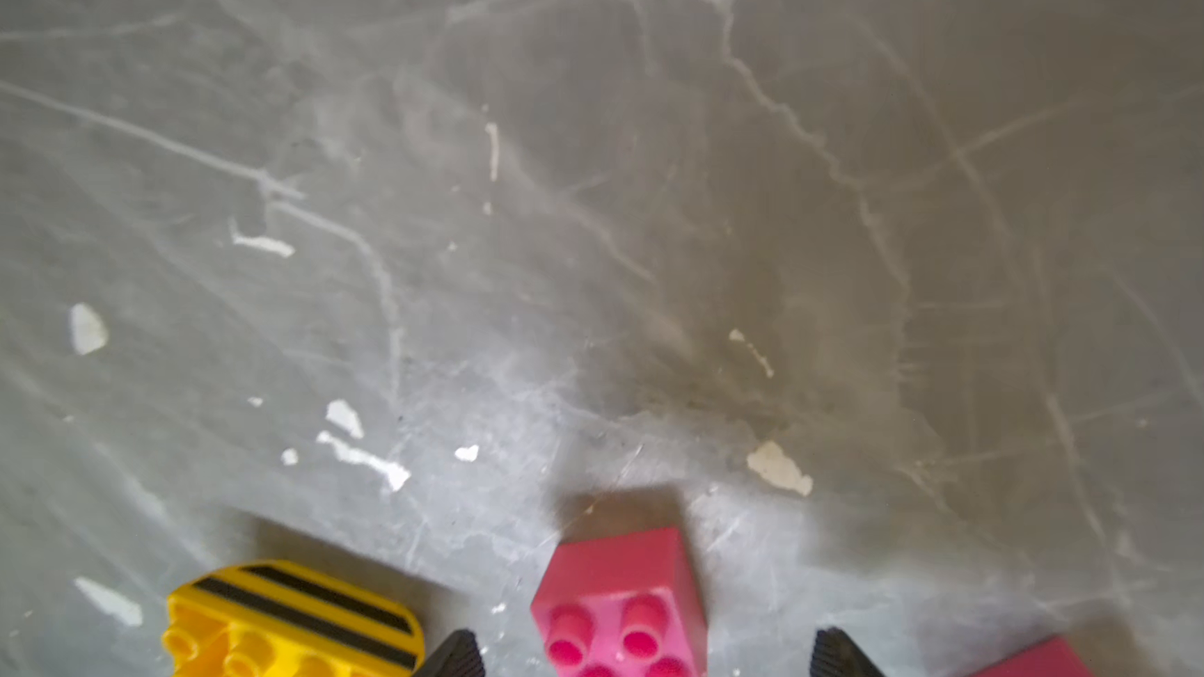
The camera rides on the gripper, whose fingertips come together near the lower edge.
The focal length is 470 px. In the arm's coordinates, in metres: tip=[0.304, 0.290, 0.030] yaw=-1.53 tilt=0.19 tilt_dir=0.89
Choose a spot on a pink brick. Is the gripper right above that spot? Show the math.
Pink brick: at (621, 648)
Spot straight below the gripper: (641, 656)
Error right in the image ≈ -0.004 m
Error up in the image ≈ 0.001 m
Image right, in the arm's axes = (cos(yaw), sin(yaw)) = (cos(-1.53), sin(-1.53)) = (0.041, -0.999)
Image up, in the arm's axes = (-sin(yaw), cos(yaw)) = (0.999, 0.041)
Move = error right × image right + error up × image up = -0.004 × (0.041, -0.999) + 0.001 × (0.999, 0.041) = (0.001, 0.004) m
Target = tip + move = (0.304, 0.290) + (0.001, 0.004) = (0.305, 0.294) m
Length of the move = √(0.001² + 0.004²) = 0.004 m
Lined up (within 0.02 m)? 0.004 < 0.02, so yes
